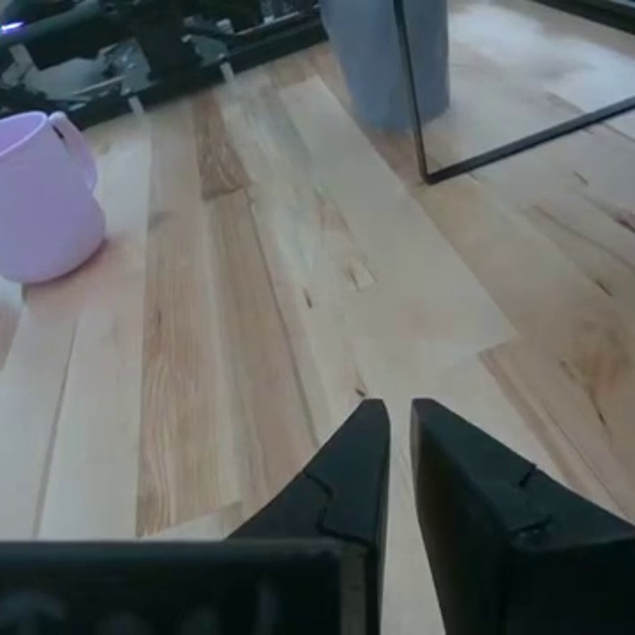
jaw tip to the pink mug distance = 33.1 centimetres
